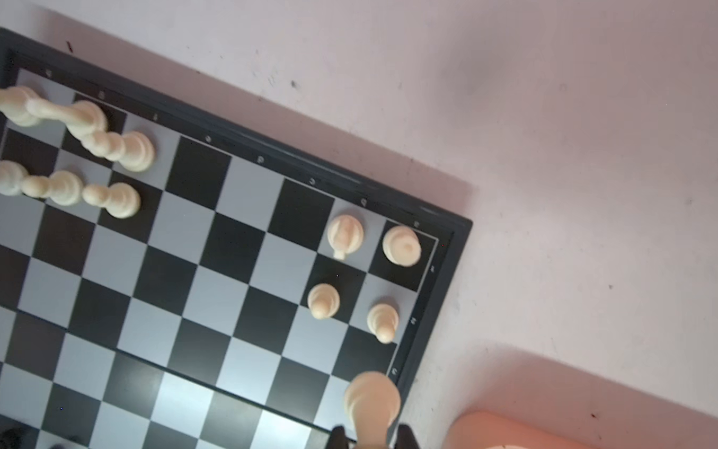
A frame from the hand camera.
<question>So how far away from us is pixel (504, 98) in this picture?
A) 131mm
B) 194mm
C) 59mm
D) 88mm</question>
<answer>B</answer>
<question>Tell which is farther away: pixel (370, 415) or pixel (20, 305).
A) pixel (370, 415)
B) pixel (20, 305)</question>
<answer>B</answer>
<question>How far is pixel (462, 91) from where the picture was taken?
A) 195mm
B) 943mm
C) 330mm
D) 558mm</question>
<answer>A</answer>
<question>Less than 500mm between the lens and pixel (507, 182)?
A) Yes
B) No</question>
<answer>A</answer>
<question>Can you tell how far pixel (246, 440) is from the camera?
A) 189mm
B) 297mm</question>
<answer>A</answer>
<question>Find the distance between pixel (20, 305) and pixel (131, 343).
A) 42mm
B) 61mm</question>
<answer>B</answer>
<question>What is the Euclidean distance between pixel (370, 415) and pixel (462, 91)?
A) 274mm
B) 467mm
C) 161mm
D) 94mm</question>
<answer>C</answer>
